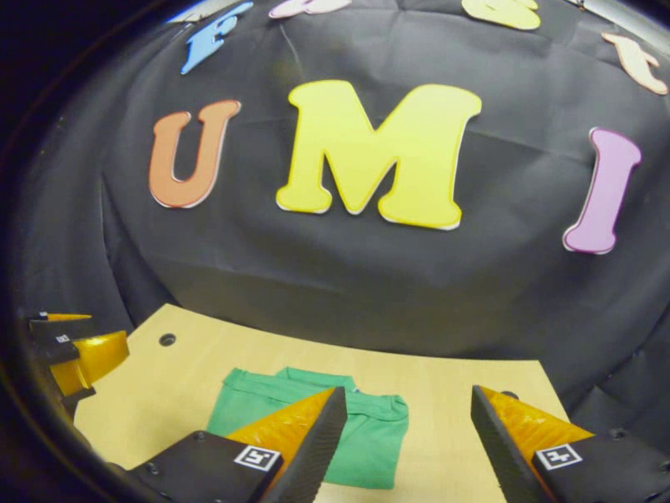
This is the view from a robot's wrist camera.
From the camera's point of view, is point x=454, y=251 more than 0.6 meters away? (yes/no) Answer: no
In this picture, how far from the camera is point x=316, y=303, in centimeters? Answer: 57.7 centimeters
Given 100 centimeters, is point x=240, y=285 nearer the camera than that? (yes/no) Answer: yes
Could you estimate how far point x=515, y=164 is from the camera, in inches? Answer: 14.2 inches
